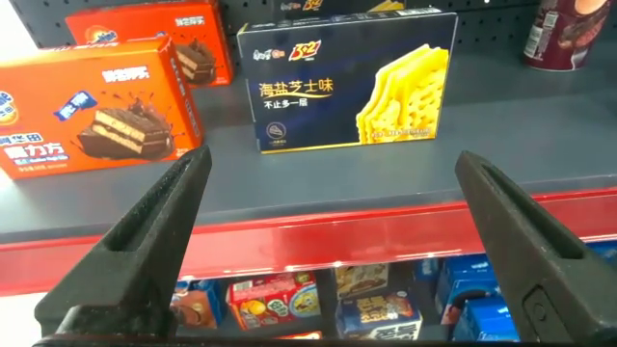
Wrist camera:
> For this image, determine the depth of pixel 532,298.
a) 49 mm
b) 80 mm
b)
> Next, the distance between pixel 538,223 and pixel 510,245. No need to be exact.
10 mm
> depth from camera for pixel 530,278
a) 81 mm
b) 40 mm
a)
